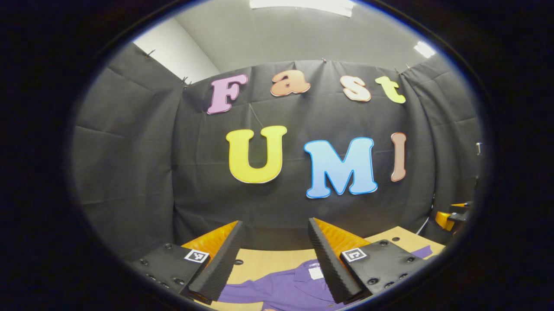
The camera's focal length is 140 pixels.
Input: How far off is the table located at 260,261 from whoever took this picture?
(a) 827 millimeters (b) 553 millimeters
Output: b
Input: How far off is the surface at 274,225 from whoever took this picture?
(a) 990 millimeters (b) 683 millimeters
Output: b
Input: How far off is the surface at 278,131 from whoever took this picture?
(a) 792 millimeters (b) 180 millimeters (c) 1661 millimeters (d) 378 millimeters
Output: a
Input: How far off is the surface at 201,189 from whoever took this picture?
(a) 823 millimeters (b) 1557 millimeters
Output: a
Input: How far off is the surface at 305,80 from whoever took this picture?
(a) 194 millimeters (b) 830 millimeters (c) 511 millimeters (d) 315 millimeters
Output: b
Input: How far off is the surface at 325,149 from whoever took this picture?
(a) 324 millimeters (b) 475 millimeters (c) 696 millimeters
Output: c
